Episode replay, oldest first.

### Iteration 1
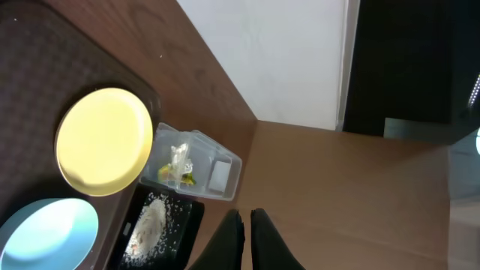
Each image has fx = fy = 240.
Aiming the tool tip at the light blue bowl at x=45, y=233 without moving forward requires 0.287 m left and 0.211 m down.

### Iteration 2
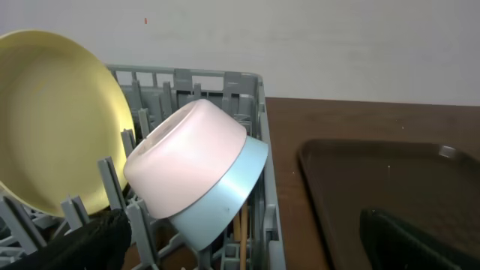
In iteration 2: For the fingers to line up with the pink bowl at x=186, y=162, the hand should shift 0.040 m left.
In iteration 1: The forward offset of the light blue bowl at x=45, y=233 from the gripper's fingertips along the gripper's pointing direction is 0.182 m.
